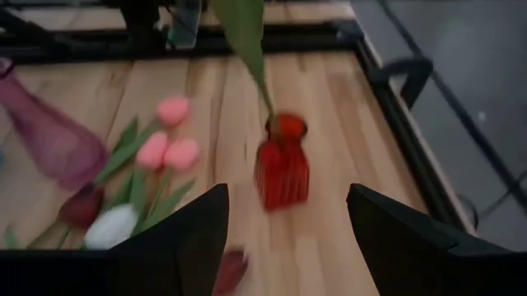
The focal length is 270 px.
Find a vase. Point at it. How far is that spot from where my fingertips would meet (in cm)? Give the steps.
Where the fingertips would meet: pixel (291, 194), depth ≈ 10.9 cm
Vase: pixel (282, 165), depth ≈ 25.9 cm
Ahead = object depth - fingertip depth = 25.9 - 10.9 = 15.0 cm
Right of the fingertips ≈ 0.6 cm
Down from the fingertips ≈ -0.2 cm
Distance = sqrt(ahead^2 + right^2 + down^2) = sqrt(15.0^2 + 0.6^2 + (-0.2)^2) = 15.0 cm
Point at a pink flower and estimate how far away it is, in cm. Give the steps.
Location: (173, 109)
Edges: (159, 117), (189, 102)
Size in pixels = sqrt((189 - 159)^2 + (117 - 102)^2) = 34 px
True size ≈ 4.6 cm
Depth = focal length * true size / size in pixels = 270 * 4.6 / 34 = 36.5 cm
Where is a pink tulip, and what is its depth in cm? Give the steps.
Location: (182, 154)
Edges: (174, 169), (189, 139)
Size in pixels = sqrt((189 - 174)^2 + (169 - 139)^2) = 34 px
True size ≈ 4.2 cm
Depth = focal length * true size / size in pixels = 270 * 4.2 / 34 = 33.4 cm
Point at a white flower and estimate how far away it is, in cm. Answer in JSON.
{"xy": [110, 230], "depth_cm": 25.3}
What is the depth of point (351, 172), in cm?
33.0
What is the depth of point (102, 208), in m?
0.30
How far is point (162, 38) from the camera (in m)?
0.45
